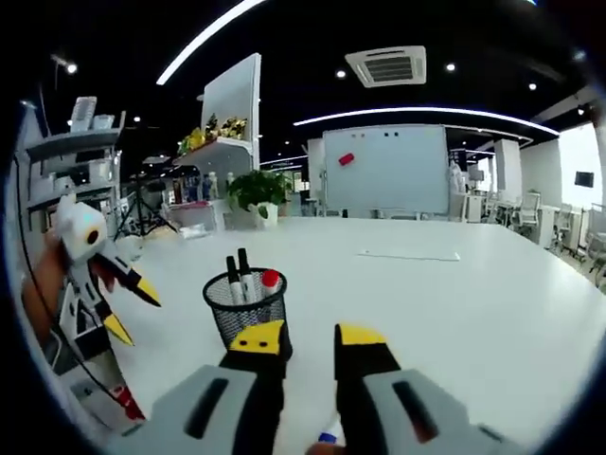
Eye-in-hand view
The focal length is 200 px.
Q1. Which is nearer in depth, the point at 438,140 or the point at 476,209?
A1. point at 438,140

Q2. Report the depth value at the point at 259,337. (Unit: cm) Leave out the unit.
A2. 8.0

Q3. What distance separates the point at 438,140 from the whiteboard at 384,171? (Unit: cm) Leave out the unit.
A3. 44.6

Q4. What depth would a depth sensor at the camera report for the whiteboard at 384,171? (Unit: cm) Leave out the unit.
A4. 124.9

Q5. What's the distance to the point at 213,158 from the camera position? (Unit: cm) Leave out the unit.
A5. 127.5

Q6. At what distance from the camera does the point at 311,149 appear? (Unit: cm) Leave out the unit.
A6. 523.2

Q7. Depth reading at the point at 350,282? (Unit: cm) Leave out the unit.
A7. 38.0

